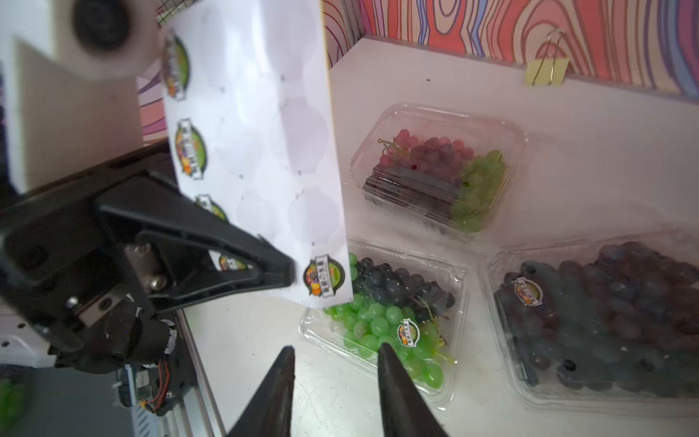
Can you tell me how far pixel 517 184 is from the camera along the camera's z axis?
34.4 cm

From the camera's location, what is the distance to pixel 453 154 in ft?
1.11

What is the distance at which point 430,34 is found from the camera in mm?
550

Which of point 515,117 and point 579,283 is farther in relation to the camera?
point 515,117

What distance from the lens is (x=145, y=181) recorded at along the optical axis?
0.11m

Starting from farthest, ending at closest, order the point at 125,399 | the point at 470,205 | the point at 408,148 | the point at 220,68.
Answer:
1. the point at 125,399
2. the point at 408,148
3. the point at 470,205
4. the point at 220,68

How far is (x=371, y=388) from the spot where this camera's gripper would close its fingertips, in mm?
245

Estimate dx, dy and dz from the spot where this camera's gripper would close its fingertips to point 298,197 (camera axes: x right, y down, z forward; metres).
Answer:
(-0.016, -0.058, -0.001)

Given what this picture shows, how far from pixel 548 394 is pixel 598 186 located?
244 millimetres

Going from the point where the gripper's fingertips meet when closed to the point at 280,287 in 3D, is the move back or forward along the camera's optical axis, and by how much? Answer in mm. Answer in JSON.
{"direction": "forward", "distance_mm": 19}

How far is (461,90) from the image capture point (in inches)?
18.02

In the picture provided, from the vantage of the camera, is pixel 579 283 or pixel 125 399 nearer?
pixel 579 283

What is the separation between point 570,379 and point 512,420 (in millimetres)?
73

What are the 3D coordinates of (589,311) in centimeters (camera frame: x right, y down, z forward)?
(21.4, 7.4, 20.7)

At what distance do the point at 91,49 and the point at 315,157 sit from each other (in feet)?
0.25

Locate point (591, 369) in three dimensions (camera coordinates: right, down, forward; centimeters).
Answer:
(20.5, 11.4, 19.8)

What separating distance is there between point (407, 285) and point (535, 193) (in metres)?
0.21

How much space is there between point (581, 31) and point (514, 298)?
1.366 feet

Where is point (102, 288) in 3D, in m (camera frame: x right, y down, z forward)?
(-0.117, 0.033, 0.122)

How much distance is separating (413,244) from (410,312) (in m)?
0.11

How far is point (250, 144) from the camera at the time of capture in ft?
0.30

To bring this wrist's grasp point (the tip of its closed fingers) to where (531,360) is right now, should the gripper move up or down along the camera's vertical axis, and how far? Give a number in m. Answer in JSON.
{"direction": "down", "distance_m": 0.069}

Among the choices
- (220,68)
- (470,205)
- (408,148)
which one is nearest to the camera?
(220,68)

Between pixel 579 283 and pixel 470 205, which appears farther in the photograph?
pixel 470 205

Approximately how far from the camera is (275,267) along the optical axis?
0.358ft

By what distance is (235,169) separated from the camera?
98mm

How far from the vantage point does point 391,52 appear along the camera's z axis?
0.59 m
